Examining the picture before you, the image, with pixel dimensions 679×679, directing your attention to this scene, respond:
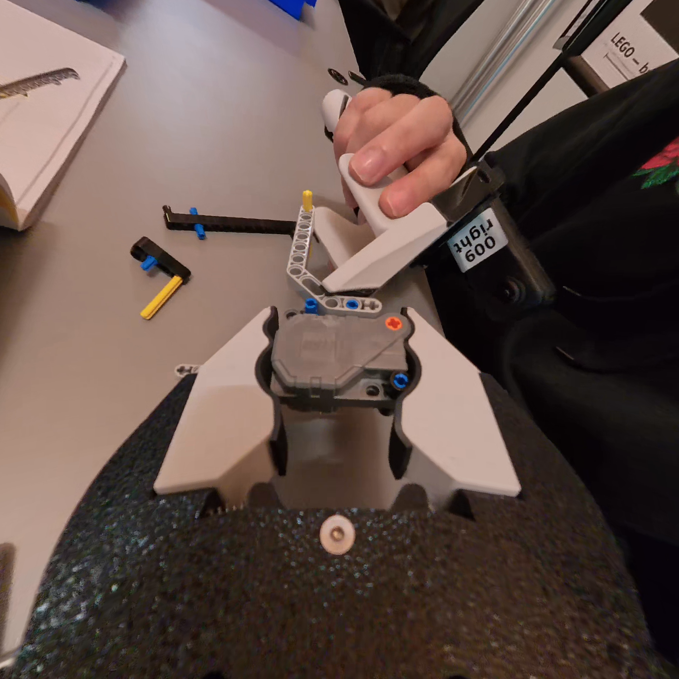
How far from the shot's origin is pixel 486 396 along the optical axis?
0.084 metres

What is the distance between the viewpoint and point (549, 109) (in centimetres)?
219.0

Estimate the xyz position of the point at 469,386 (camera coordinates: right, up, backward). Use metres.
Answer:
(0.040, -0.014, -0.087)

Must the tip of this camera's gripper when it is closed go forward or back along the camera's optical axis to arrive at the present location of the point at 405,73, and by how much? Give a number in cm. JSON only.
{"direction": "forward", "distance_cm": 72.0}

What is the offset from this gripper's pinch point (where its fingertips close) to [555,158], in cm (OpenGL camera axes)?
(21.9, 16.9, -13.7)

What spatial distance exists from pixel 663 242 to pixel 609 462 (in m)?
0.162

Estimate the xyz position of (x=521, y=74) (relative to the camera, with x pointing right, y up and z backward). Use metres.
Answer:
(1.713, 2.497, -2.688)

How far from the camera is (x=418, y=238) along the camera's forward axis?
0.408 ft

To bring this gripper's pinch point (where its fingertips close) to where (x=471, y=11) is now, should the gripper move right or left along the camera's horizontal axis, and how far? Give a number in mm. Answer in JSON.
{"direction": "right", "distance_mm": 358}

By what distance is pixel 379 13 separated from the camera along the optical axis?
2.222 feet

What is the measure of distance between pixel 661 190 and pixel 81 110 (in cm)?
41.7

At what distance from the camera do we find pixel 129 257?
168 mm

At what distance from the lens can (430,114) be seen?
0.142m

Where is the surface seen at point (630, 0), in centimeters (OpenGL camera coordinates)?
(45.2, 52.7, -44.3)

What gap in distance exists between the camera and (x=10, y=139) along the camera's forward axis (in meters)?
0.162

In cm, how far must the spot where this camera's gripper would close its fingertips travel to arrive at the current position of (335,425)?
7.7

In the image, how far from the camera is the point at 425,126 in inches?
5.57

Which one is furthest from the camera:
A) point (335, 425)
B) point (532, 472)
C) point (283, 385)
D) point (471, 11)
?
point (471, 11)

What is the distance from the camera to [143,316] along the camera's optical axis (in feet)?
0.508

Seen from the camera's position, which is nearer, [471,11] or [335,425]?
[335,425]

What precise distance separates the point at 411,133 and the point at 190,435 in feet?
0.525

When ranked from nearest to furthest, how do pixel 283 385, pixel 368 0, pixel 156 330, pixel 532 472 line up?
pixel 532 472 → pixel 283 385 → pixel 156 330 → pixel 368 0

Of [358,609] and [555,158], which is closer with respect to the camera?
[358,609]

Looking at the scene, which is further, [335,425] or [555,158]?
[555,158]

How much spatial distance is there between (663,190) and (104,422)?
38.6 centimetres

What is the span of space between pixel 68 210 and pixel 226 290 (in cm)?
9.4

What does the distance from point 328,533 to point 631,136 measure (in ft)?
1.181
